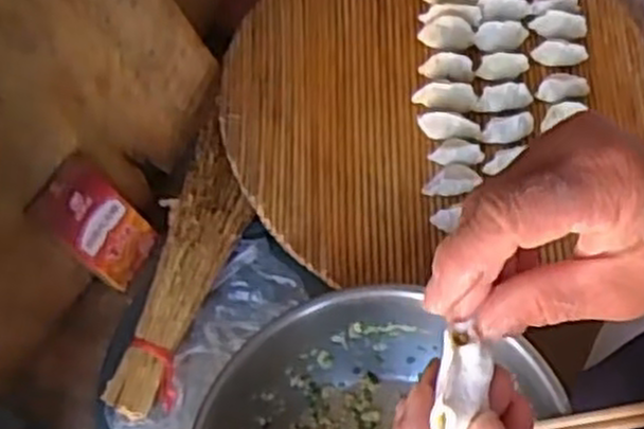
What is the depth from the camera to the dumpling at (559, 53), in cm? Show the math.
Opposite edges: (530, 53), (588, 53)
Actual span across the line of sight ≈ 5.4 cm
Span in the image = 588 - 530 = 58 px
Focal length ≈ 820 px
Depth = focal length · actual span / span in the image = 820 · 5.4 / 58 = 76.3 cm
